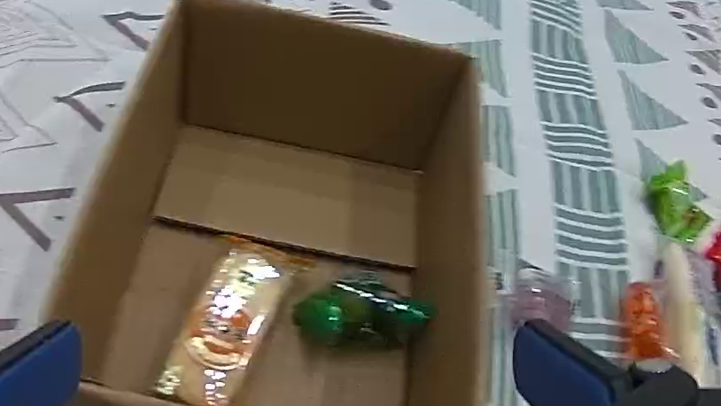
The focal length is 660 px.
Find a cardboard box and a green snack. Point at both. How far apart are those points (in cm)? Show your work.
Cardboard box: pixel (319, 139), depth ≈ 37.5 cm
Green snack: pixel (359, 311), depth ≈ 28.7 cm
Offset across the image ≈ 8.1 cm
Depth offset = 37.5 - 28.7 = 8.8 cm
Distance = sqrt(offset across the image^2 + depth offset^2) = sqrt(8.1^2 + 8.8^2) = 12.0 cm
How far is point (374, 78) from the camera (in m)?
0.336
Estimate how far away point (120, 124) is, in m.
0.262
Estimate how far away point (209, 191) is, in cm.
35.4
